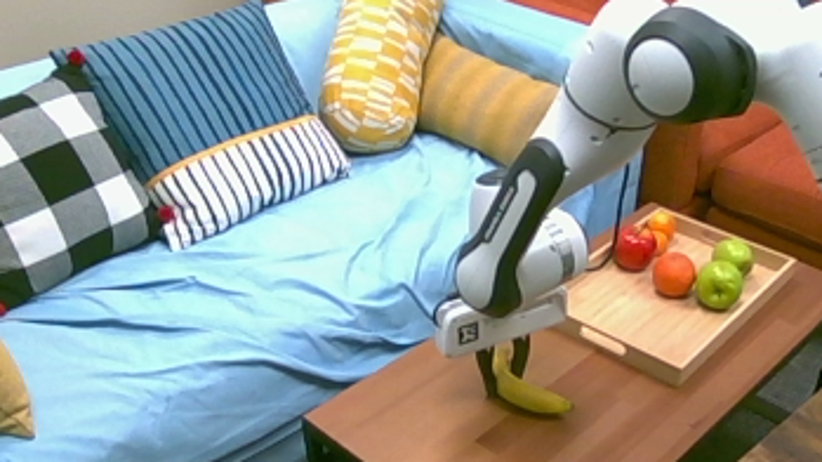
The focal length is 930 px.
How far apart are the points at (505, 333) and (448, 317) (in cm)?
9.8
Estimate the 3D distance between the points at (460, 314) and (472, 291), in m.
0.15
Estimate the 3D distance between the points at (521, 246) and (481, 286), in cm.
8.0
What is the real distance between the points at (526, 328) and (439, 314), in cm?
13.9
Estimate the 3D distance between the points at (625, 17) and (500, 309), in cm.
37.0
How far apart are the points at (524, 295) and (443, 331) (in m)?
0.19
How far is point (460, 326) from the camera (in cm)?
127.0
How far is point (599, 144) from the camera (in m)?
0.98
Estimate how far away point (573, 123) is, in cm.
98.4
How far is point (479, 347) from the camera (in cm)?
130.4
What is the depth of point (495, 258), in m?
1.08
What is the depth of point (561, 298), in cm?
132.6
